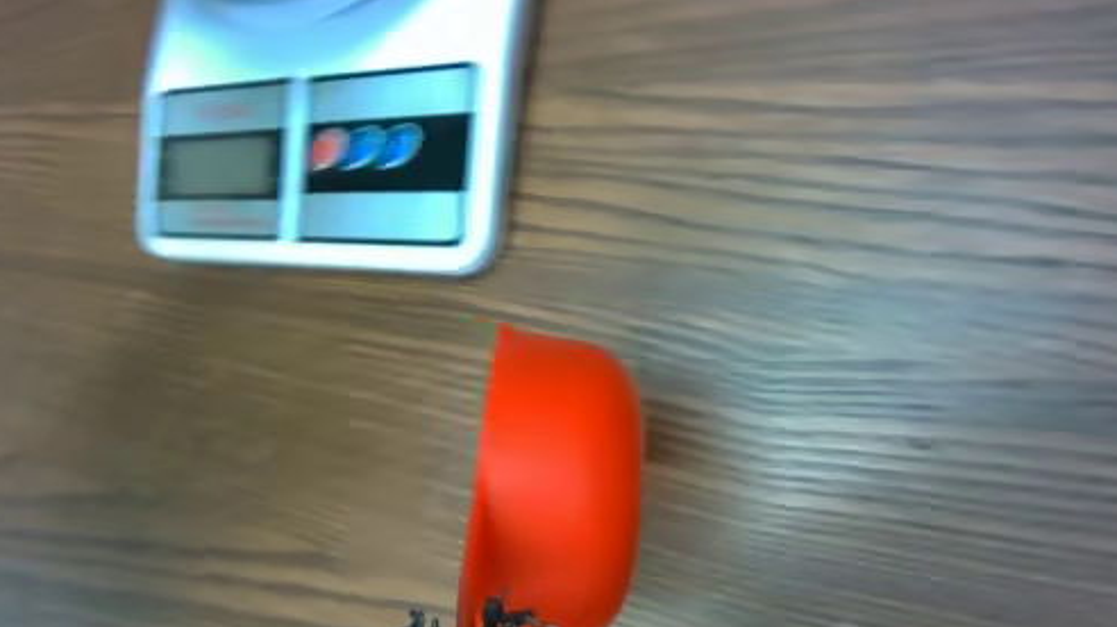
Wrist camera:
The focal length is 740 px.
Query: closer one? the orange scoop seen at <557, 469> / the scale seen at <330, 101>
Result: orange scoop
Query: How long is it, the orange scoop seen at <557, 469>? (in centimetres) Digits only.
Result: 5.0
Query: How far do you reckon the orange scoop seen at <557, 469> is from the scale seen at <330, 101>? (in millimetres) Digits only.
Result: 180
